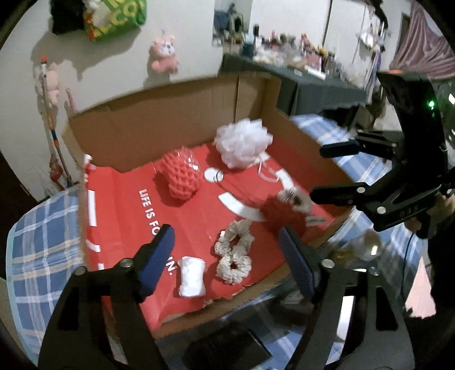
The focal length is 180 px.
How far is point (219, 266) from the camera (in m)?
0.175
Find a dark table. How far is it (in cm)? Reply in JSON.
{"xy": [313, 82], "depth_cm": 71.1}
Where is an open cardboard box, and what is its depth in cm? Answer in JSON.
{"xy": [159, 134], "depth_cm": 26.9}
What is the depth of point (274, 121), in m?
0.327
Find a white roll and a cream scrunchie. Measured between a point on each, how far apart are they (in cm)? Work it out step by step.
White roll: at (192, 276), depth ≈ 16.7 cm
Cream scrunchie: at (235, 250), depth ≈ 19.0 cm
Offset across the image ≈ 5.1 cm
Depth offset = 19.0 − 16.7 = 2.3 cm
Total distance = √(offset across the image² + depth offset²) = √(5.1² + 2.3²) = 5.6 cm
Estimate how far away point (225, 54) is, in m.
0.992
